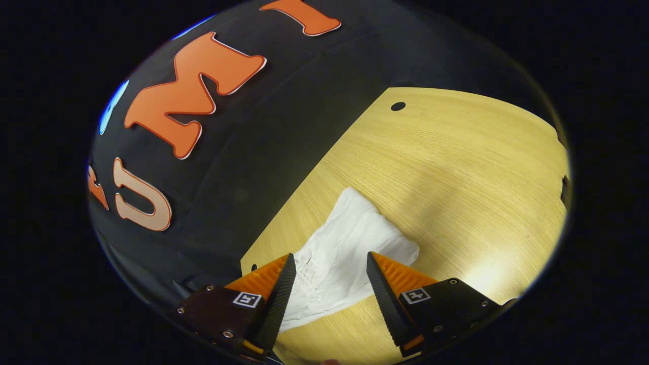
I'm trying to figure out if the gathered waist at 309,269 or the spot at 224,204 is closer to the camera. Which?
The gathered waist at 309,269.

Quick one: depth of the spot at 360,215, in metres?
Approximately 0.314 m.

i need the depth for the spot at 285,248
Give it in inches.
Approximately 17.6 in.

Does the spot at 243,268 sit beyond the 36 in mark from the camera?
No.

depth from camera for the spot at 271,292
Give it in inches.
Approximately 3.0 in.

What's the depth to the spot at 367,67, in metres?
Approximately 0.418 m.

